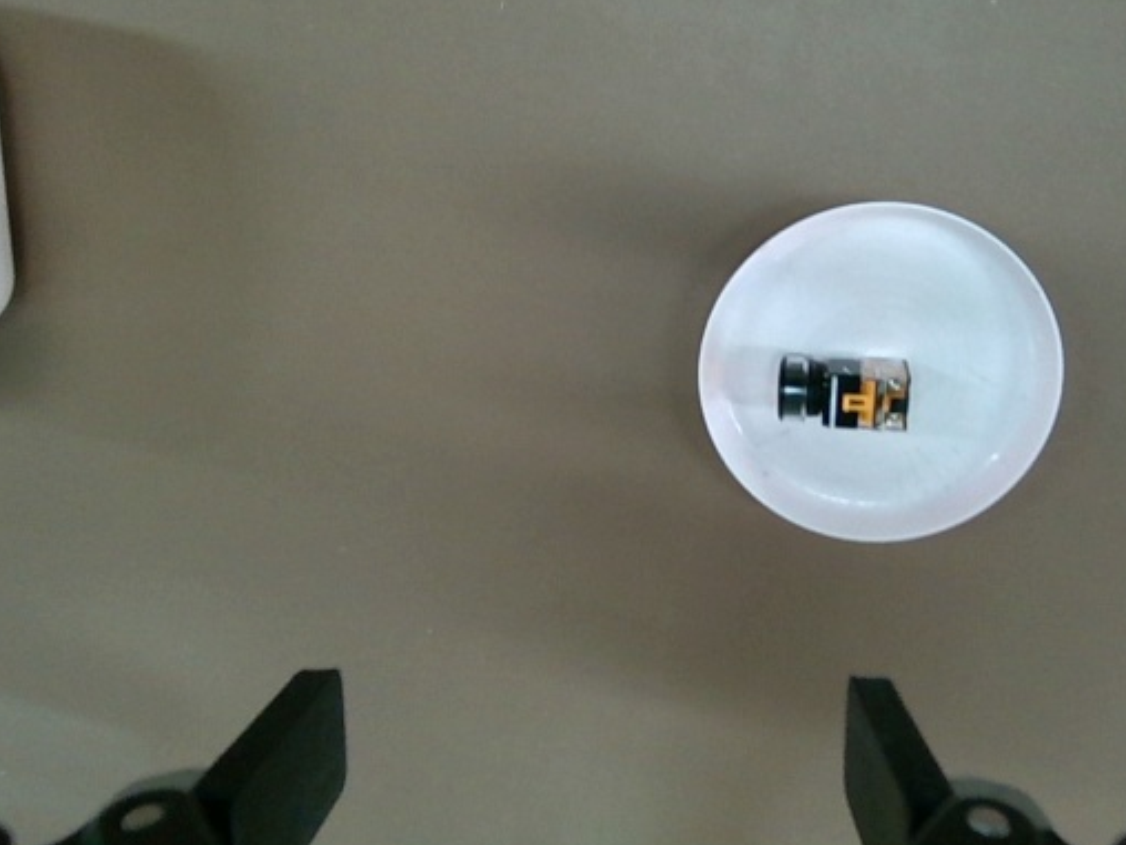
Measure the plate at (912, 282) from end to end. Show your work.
Actual span ≈ 18.5 cm
Opposite edges: (699, 371), (1062, 371)
Span in the image = 1062 − 699 = 363 px
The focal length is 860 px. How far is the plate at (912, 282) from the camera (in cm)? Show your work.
Depth = focal length × actual span ÷ span in the image = 860 × 18.5 ÷ 363 = 43.8 cm
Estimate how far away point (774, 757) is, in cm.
54.8
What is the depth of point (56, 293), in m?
0.54
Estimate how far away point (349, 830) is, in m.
0.64
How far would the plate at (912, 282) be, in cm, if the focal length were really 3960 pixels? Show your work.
Depth = focal length × actual span ÷ span in the image = 3960 × 18.5 ÷ 363 = 201.8 cm
